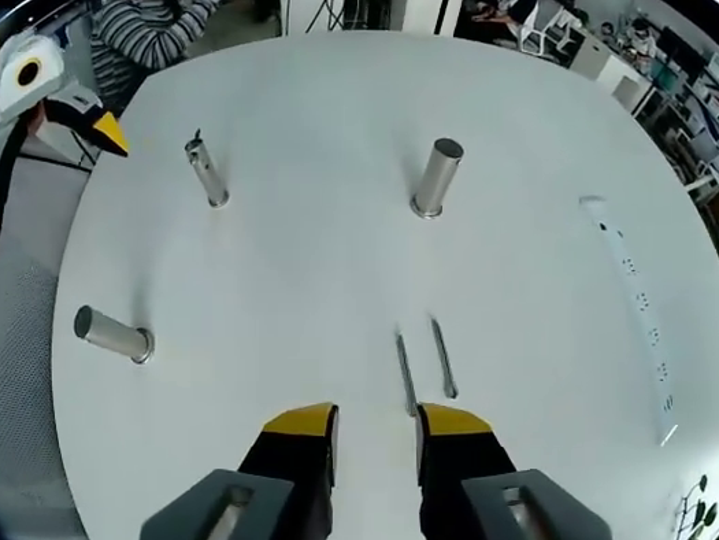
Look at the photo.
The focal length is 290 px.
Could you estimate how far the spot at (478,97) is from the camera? 31.4 centimetres
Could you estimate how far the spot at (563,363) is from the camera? 17.0 centimetres
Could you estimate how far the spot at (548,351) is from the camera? 17.4 centimetres
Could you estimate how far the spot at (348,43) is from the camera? 37.1 centimetres
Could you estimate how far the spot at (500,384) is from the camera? 16.4 centimetres
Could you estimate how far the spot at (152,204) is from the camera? 21.2 centimetres
